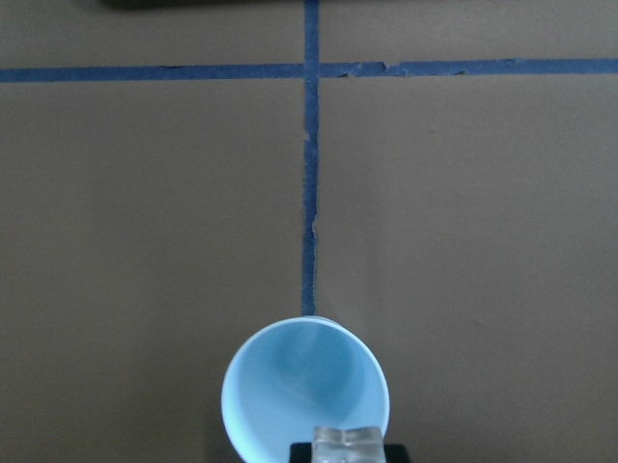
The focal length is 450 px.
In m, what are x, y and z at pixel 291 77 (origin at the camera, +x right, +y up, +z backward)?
(-0.013, 0.102, -0.299)

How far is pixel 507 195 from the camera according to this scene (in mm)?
285

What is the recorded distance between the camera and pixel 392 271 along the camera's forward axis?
288 mm

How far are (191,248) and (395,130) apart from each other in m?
0.155

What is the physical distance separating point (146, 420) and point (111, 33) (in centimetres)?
26.4

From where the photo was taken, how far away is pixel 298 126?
0.973 ft

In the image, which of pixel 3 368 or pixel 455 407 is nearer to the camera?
pixel 455 407

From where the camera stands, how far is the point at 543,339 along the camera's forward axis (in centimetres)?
28.0

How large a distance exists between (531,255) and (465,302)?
0.168 feet

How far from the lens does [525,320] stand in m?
0.281

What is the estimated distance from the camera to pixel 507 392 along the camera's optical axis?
27.9cm

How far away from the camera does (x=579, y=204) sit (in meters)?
0.282

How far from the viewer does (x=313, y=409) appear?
0.272 meters

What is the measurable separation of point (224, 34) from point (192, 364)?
8.76 inches

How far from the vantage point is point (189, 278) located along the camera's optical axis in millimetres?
297

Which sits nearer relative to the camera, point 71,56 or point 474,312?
point 474,312

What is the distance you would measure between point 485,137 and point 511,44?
0.063 metres

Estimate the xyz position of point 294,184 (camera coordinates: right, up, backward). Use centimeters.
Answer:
(-1.1, 3.0, -29.5)

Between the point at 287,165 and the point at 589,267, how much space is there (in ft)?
0.664

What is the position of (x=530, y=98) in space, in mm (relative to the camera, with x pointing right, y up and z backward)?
(142, 85, -287)
